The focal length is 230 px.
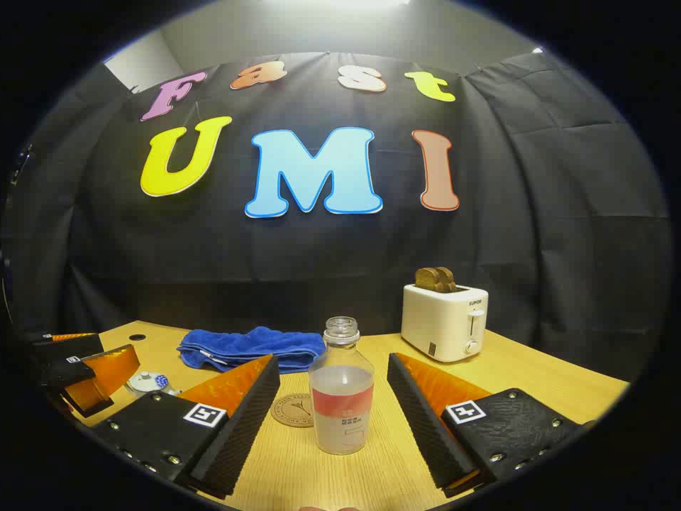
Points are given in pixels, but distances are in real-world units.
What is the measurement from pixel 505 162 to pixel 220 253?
1.15 meters

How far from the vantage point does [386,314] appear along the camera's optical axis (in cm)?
64.2

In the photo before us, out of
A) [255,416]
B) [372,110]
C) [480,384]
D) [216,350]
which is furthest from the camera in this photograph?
[372,110]

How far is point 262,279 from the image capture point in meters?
0.61

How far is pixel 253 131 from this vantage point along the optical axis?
62.2 cm

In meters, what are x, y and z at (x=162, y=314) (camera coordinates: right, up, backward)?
(-0.594, -0.219, -0.572)

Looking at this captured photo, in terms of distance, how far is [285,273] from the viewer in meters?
0.62

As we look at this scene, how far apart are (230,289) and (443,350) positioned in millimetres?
581

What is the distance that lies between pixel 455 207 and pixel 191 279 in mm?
882

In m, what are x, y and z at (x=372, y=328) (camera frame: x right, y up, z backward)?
(0.095, -0.244, -0.637)

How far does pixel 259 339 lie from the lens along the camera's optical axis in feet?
1.57

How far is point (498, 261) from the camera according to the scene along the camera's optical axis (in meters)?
0.66

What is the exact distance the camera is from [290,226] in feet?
2.05

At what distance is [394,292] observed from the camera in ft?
2.12

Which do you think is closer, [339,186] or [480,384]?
[480,384]

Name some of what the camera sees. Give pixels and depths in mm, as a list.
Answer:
- round brown coaster [295,410]: 260 mm

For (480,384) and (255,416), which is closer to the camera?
(255,416)

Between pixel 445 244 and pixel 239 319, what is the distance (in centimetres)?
68.1
